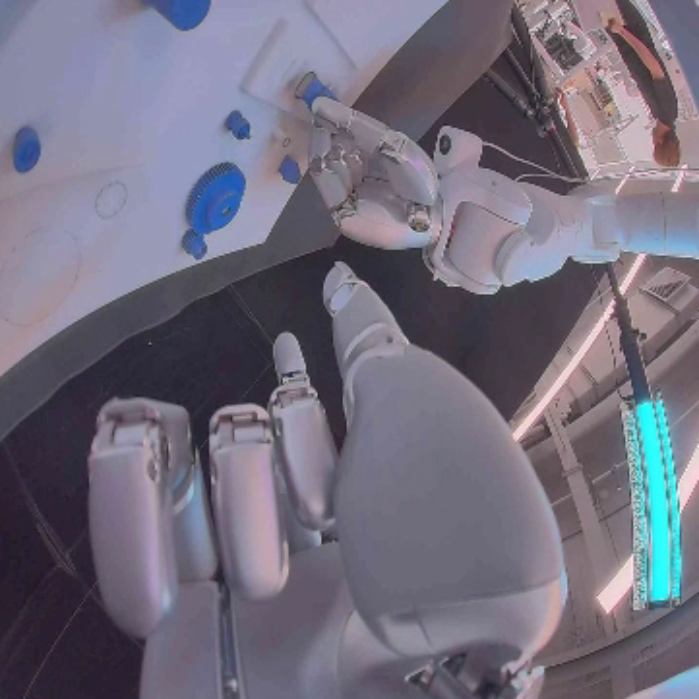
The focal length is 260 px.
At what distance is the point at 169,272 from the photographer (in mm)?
235

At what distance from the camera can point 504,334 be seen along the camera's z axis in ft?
3.419

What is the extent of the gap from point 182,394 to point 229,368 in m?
0.162

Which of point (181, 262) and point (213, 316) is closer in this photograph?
point (181, 262)

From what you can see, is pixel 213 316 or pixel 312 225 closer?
pixel 312 225

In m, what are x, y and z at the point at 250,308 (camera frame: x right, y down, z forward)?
(-0.344, -0.118, 0.878)

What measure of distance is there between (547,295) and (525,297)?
0.503 feet

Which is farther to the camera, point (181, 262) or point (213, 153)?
point (181, 262)

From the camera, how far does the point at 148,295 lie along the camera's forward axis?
225mm

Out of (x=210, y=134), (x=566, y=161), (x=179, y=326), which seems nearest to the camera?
(x=210, y=134)

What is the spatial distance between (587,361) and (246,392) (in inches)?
132.22

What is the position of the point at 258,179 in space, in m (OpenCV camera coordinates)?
(-0.101, -0.152, 0.261)

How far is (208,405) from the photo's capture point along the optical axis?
2.320 feet

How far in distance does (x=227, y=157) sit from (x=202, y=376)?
655 millimetres

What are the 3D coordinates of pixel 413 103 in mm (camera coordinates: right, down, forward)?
(108, -358, 390)

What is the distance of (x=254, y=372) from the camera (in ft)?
2.740

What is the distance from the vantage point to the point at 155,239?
7.37 inches

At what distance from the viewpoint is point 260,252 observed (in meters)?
0.409

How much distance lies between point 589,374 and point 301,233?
3.345 meters

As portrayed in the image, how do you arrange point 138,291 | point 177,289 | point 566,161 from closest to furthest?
point 138,291 < point 177,289 < point 566,161

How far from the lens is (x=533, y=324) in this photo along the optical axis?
3.467 ft

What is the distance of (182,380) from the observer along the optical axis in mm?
681

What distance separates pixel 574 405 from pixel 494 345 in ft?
7.911
